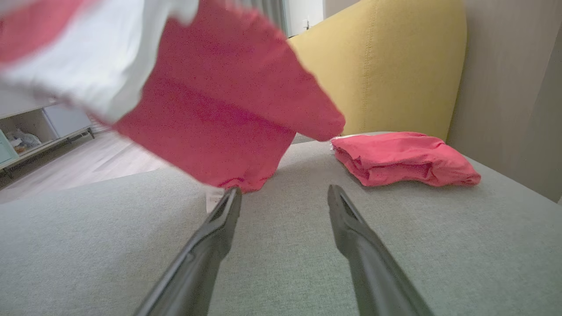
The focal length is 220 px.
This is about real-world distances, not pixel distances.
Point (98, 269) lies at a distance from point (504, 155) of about 82.4 centimetres.
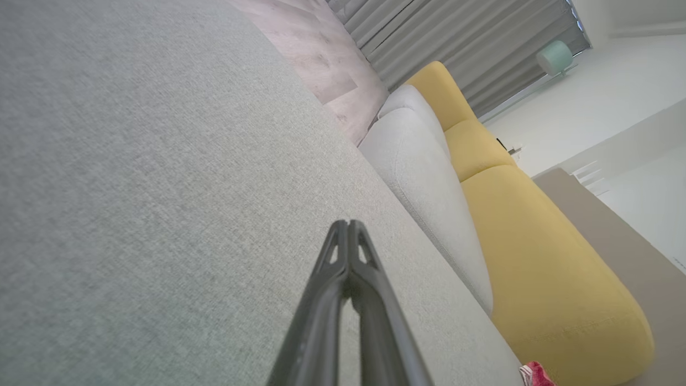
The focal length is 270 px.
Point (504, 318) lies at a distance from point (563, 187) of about 113.3 centimetres.
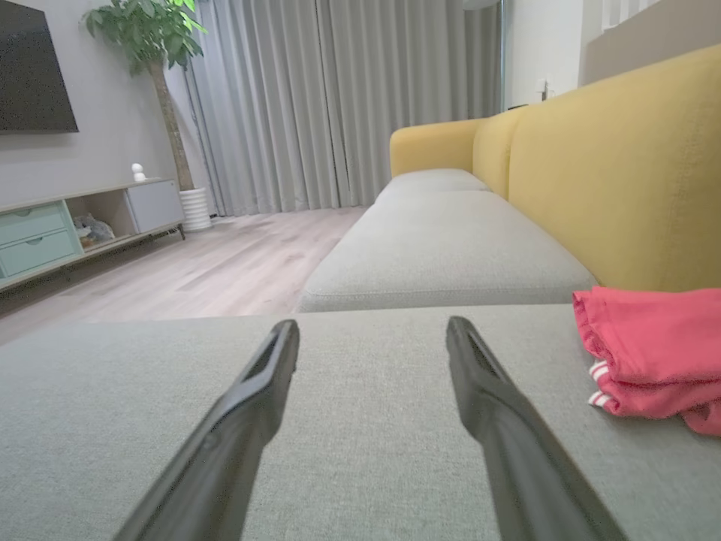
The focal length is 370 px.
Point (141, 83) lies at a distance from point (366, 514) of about 382.1 centimetres.
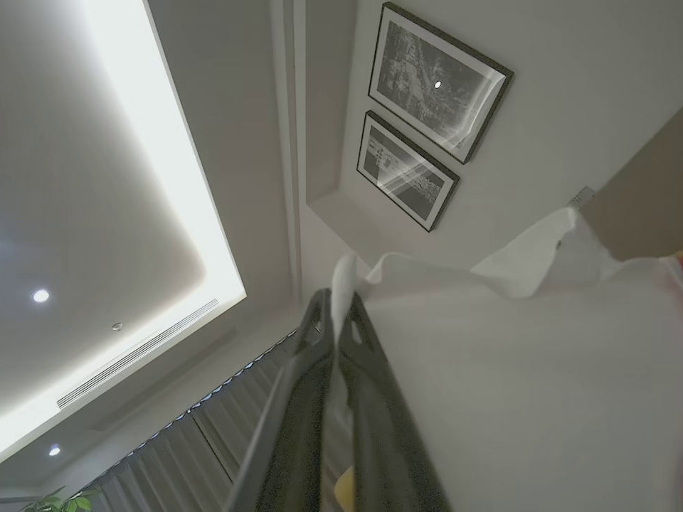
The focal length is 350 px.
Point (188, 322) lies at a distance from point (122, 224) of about 125.1 centimetres.
